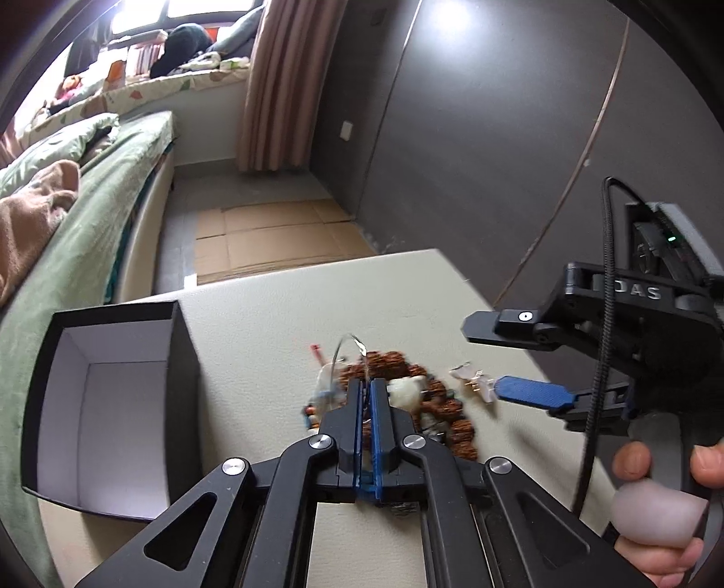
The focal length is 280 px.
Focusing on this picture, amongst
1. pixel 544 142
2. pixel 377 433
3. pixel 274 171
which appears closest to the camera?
pixel 377 433

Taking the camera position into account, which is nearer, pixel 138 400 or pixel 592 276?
pixel 592 276

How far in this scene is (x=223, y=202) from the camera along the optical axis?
1.113 metres

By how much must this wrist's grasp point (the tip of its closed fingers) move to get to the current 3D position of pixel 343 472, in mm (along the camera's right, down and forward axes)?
(-6, 11, -60)

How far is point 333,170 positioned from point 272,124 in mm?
428

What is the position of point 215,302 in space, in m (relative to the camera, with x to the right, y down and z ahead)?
(-0.121, -0.010, 0.204)

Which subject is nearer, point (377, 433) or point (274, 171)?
point (377, 433)

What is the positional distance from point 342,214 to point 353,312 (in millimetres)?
1102

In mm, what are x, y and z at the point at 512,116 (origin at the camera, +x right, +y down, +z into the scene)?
(339, -454, 453)

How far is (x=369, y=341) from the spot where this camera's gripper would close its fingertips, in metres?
0.084

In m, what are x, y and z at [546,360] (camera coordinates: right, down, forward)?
(0.414, 0.105, 0.531)

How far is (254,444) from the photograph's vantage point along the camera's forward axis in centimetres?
14.3

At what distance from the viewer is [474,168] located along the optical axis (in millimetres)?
599

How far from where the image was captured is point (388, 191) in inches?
36.71

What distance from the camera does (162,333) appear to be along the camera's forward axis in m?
0.138

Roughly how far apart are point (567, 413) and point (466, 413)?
76 mm

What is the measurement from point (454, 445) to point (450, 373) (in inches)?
2.61

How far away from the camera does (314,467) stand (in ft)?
0.227

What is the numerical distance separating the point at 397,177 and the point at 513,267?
0.521 metres

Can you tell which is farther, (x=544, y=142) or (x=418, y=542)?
(x=544, y=142)

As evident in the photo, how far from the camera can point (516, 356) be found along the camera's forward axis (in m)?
0.233

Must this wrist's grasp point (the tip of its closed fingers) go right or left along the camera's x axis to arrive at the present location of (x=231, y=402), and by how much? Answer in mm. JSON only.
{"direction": "left", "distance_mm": 83}

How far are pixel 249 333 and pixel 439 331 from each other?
0.156 metres

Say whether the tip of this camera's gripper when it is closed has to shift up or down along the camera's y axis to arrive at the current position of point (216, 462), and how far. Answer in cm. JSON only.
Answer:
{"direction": "down", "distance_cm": 5.1}

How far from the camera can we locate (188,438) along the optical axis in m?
0.114

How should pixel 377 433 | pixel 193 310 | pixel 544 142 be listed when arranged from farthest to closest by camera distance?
pixel 544 142 > pixel 193 310 > pixel 377 433

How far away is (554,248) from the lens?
1.550 feet
